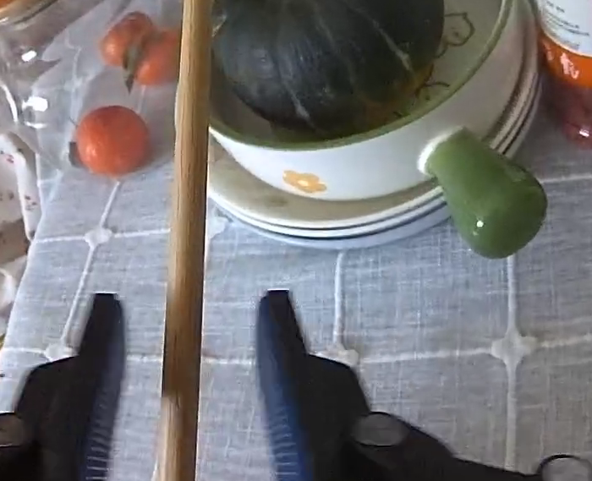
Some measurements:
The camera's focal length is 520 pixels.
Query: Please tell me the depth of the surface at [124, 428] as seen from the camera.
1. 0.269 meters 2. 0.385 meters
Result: 1
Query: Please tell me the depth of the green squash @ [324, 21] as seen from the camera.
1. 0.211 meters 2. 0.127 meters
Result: 1
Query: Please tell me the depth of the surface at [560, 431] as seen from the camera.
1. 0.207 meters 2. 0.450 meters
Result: 1
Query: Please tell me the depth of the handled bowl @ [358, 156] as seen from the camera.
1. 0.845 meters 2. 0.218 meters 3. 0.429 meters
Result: 2
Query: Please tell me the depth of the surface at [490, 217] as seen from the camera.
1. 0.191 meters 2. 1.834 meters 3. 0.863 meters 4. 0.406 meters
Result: 1
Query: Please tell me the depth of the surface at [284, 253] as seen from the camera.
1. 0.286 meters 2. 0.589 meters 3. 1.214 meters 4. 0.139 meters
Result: 1
